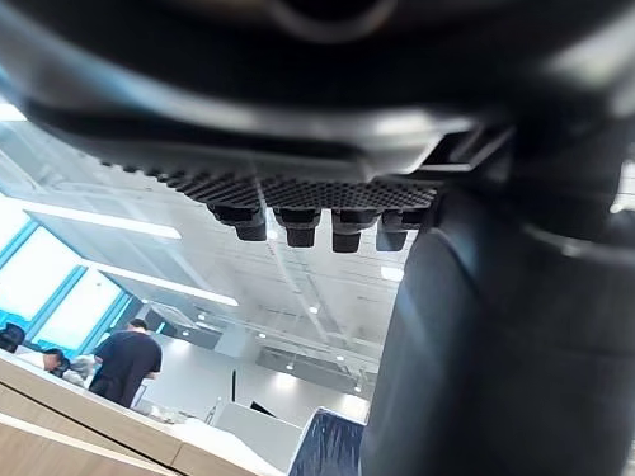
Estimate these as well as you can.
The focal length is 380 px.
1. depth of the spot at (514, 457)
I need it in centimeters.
3.8 centimeters.
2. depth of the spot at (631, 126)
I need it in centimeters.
4.4 centimeters.
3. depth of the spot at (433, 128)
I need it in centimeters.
4.7 centimeters.
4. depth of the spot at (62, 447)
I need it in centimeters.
15.9 centimeters.
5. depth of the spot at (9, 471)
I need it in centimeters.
14.2 centimeters.
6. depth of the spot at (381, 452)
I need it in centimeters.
5.3 centimeters.
